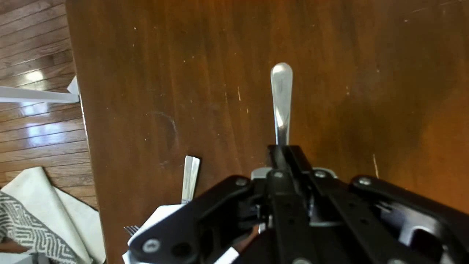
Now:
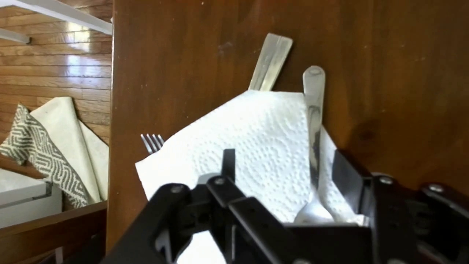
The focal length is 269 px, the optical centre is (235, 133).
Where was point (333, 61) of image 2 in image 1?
[222, 167]
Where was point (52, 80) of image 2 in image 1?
[18, 154]
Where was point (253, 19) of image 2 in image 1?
[176, 147]
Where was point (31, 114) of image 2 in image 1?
[2, 190]
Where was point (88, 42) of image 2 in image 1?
[48, 112]
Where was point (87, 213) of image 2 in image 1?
out of view
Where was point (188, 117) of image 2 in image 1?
[150, 208]
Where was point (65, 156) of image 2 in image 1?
[45, 224]
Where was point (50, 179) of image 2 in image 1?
[35, 249]
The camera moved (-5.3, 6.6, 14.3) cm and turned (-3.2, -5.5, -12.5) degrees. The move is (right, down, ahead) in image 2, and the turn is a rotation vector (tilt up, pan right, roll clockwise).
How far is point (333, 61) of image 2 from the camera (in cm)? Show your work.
Match in image 1: (222, 167)
Lens distortion: small
Without the rotation = (222, 167) rotated by (3.2, 5.5, 12.5) degrees = (242, 151)
Shift in x = 242 − 333 = -91 px
Pixels from centre = 242 − 235 = 7 px
Depth = (focal length × move right − pixels from centre × move ahead) ÷ shift = (269 × (-5.3) − 7 × 14.3) ÷ (-91) = (-1425.7 − 100.1) ÷ (-91) = -1525.8 ÷ (-91) = 16.8 cm
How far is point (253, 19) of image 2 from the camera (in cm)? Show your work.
Match in image 1: (176, 147)
Lens distortion: small
Without the rotation = (176, 147) rotated by (3.2, 5.5, 12.5) degrees = (202, 122)
Shift in y = 122 − 19 = 103 px
Pixels from centre = 122 − 133 = -11 px
Depth = (focal length × move down − pixels from centre × move ahead) ÷ shift = (269 × 6.6 − (-11) × 14.3) ÷ 103 = (1775.4 − (-157.3)) ÷ 103 = 1932.7 ÷ 103 = 18.8 cm
